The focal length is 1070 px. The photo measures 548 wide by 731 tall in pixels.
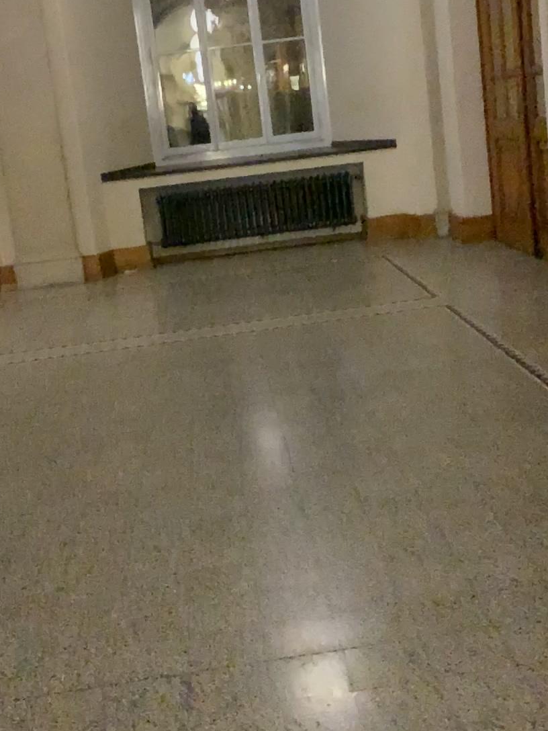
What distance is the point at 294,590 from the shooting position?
3.17 m

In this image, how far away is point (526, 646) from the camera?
2.73 meters

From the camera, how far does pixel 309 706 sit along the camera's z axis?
102 inches

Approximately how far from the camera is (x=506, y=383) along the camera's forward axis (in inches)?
193

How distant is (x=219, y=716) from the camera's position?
2.59 metres

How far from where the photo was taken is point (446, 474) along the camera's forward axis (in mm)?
3910

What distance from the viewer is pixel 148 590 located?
10.7ft

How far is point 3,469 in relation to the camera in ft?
14.8

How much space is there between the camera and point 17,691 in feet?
9.17
